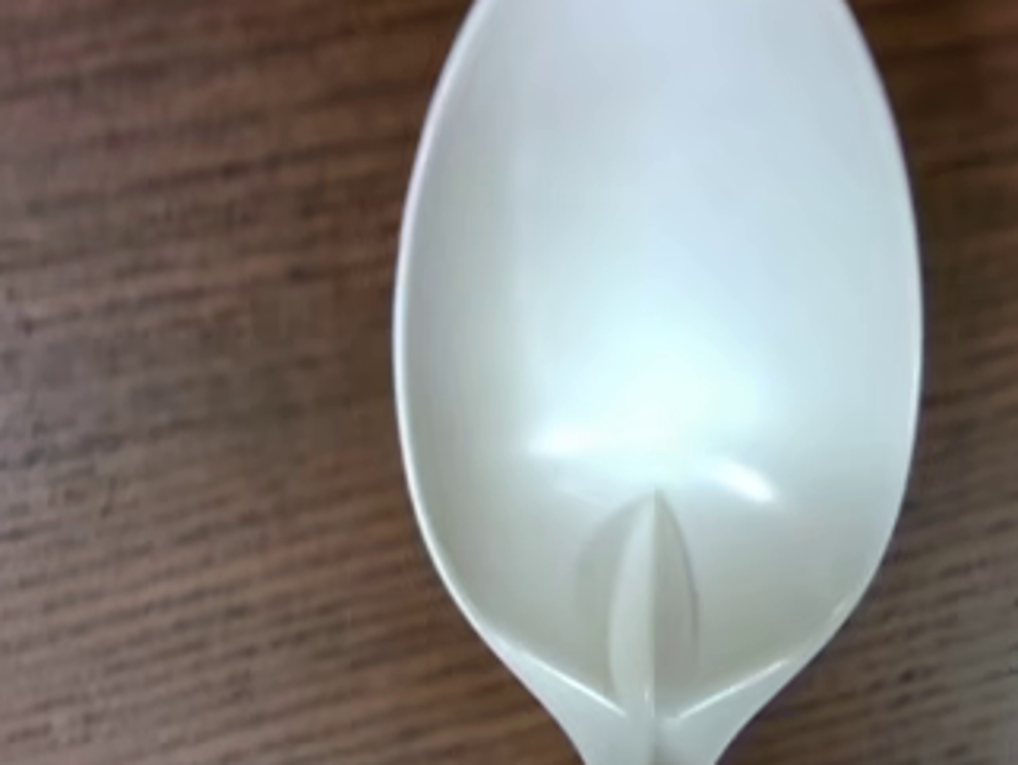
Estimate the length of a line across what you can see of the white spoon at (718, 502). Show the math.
Actual size ≈ 3.9 cm
Opposite edges: (415, 502), (899, 502)
Size in the image = 899 − 415 = 484 px
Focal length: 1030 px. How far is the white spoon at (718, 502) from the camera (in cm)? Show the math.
Depth = focal length × actual size / size in the image = 1030 × 3.9 / 484 = 8.3 cm
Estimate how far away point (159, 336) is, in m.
0.080
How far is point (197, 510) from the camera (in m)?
0.085
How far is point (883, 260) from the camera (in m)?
0.074
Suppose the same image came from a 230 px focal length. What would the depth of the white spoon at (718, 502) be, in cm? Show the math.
Depth = focal length × actual size / size in the image = 230 × 3.9 / 484 = 1.9 cm
